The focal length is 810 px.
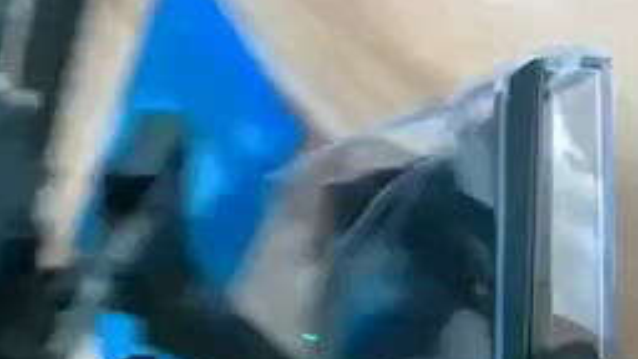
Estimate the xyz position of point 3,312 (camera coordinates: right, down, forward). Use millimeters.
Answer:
(-73, 31, 180)

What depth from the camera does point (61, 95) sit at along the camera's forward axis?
533 millimetres

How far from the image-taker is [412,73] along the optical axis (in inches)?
9.26

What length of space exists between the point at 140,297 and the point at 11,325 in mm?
42

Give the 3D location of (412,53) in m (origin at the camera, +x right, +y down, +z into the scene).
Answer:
(0.026, -0.035, 0.236)

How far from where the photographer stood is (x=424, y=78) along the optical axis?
0.753 ft

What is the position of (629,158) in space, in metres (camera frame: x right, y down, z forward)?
(0.064, -0.004, 0.172)

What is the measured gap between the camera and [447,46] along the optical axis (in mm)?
224

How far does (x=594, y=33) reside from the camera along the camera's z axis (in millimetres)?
184

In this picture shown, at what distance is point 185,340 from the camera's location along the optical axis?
21.8cm

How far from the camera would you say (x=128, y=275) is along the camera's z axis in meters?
0.214

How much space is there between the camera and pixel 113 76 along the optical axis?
0.459 meters

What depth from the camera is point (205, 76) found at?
353mm
